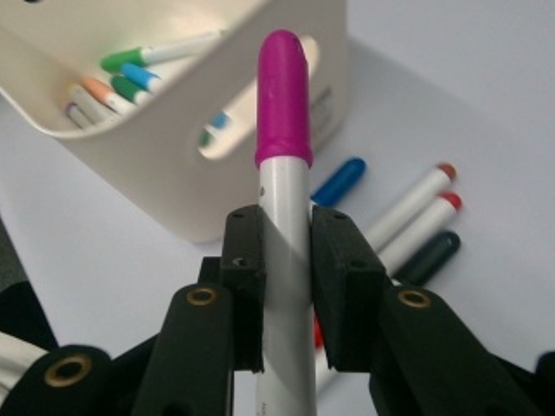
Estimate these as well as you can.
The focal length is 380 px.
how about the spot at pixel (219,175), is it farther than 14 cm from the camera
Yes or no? Yes
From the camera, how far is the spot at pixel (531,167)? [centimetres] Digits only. 25.8
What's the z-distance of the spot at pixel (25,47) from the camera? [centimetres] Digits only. 30.7
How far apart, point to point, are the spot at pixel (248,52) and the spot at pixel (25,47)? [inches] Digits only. 10.3
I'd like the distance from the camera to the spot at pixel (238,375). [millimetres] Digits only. 229
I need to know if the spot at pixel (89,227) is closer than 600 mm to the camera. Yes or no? Yes
